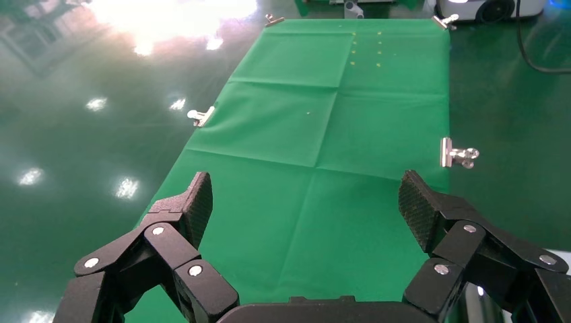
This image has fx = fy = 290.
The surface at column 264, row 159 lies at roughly 0.668 m from the camera.
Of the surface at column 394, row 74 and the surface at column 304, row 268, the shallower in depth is the surface at column 304, row 268.
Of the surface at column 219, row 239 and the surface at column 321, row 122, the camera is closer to the surface at column 219, row 239.
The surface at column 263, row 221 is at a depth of 0.569 m.
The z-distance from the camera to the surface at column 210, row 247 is 0.545 m.
